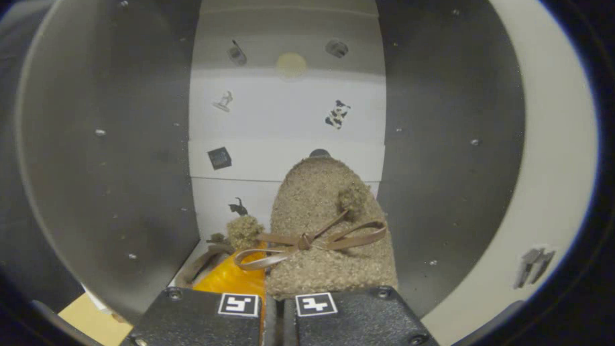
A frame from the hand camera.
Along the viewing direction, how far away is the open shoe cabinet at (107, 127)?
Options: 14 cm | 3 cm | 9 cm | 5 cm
14 cm
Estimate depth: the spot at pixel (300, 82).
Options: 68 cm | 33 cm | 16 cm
33 cm
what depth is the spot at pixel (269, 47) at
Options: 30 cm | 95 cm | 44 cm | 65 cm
30 cm
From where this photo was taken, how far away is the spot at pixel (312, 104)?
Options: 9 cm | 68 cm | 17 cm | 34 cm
34 cm
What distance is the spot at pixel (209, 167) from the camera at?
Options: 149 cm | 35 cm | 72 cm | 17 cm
35 cm
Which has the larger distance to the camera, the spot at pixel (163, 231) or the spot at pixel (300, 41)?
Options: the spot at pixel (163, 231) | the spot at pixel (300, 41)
the spot at pixel (300, 41)
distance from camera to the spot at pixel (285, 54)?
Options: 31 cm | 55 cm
31 cm
